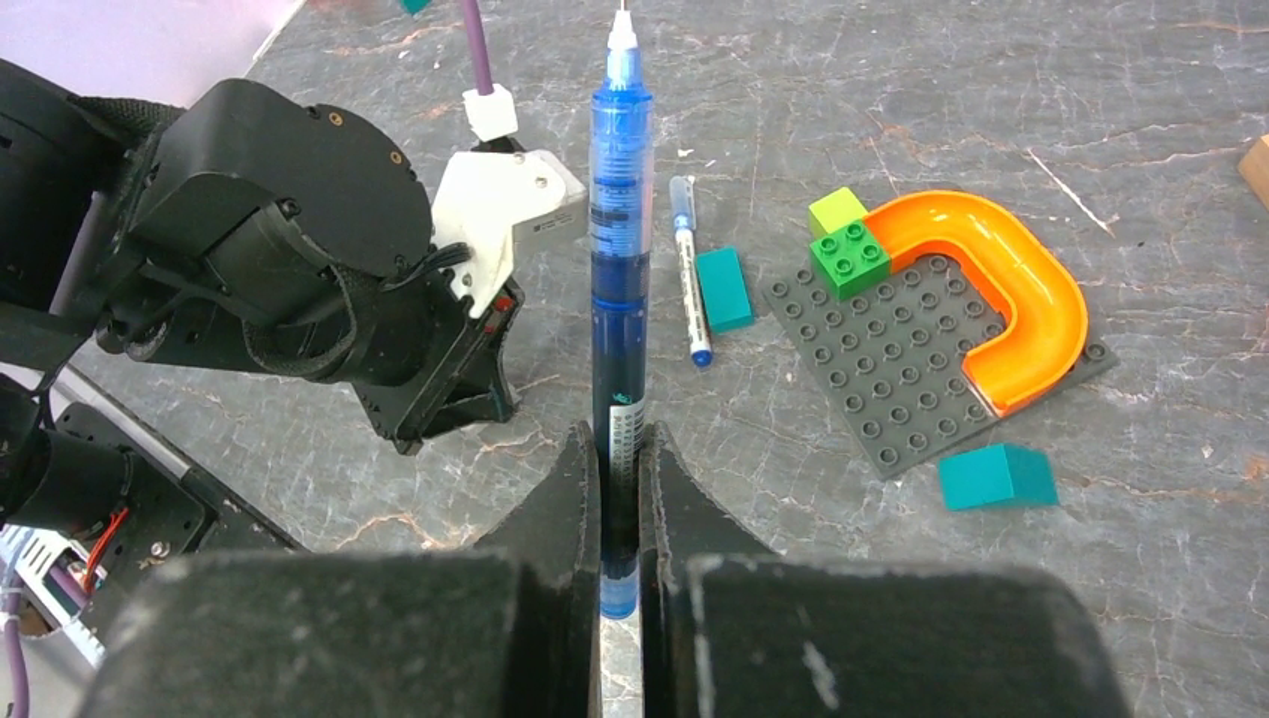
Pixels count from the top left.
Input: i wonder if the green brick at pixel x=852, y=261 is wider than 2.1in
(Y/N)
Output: N.
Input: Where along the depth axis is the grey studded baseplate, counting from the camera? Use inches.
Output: 13.5in.
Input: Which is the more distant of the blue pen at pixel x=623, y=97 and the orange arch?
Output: The orange arch.
